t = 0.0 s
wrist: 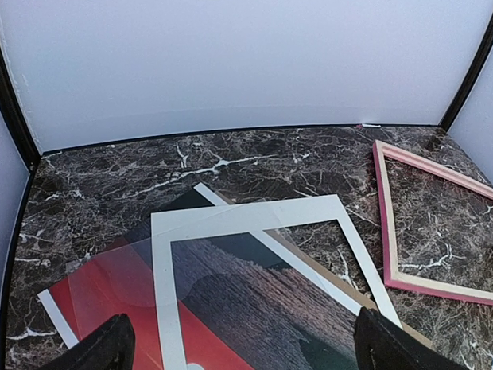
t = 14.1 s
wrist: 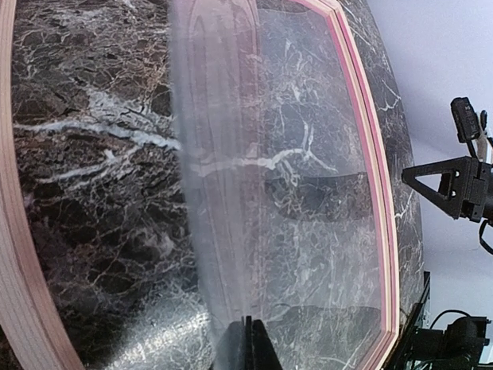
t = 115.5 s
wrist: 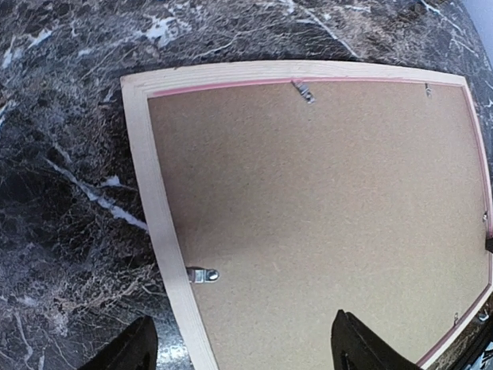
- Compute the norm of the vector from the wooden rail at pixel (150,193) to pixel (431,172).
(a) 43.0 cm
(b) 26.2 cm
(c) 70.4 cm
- (b) 26.2 cm
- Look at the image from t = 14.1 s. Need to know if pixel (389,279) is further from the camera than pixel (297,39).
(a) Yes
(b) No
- (a) Yes
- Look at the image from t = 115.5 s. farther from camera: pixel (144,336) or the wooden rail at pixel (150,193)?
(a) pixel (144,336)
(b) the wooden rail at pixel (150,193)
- (b) the wooden rail at pixel (150,193)
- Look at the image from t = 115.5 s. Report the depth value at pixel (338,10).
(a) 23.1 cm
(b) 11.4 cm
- (a) 23.1 cm
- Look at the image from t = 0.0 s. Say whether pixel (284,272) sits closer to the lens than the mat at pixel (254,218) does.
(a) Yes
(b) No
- (a) Yes
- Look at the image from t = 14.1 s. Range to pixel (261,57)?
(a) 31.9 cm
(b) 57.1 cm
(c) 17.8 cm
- (c) 17.8 cm
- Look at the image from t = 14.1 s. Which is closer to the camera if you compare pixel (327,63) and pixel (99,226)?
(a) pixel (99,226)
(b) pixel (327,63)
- (a) pixel (99,226)
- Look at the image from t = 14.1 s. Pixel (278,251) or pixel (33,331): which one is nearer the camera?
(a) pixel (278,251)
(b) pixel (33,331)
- (b) pixel (33,331)
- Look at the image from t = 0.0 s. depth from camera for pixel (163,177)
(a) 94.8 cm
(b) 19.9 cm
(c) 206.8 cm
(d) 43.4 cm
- (d) 43.4 cm
